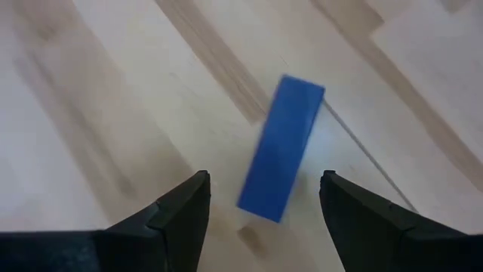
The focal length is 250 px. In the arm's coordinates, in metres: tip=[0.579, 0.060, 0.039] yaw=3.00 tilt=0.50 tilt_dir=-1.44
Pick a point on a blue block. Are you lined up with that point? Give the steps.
Blue block: at (281, 147)
Spot straight below the gripper: (269, 178)
Offset right in the image ≈ 0.008 m
Offset up in the image ≈ 0.017 m
Image right, in the arm's axes = (cos(yaw), sin(yaw)) = (cos(3.00), sin(3.00)) = (-0.990, 0.141)
Image up, in the arm's axes = (-sin(yaw), cos(yaw)) = (-0.141, -0.990)
Move = offset right · image right + offset up · image up = 0.008 · (-0.990, 0.141) + 0.017 · (-0.141, -0.990) = (-0.010, -0.016) m
Target = tip + move = (0.579, 0.060) + (-0.010, -0.016) = (0.569, 0.044) m
Length of the move = √((-0.010)² + (-0.016)²) = 0.019 m
Lined up (within 0.02 m)? 0.019 < 0.02, so yes
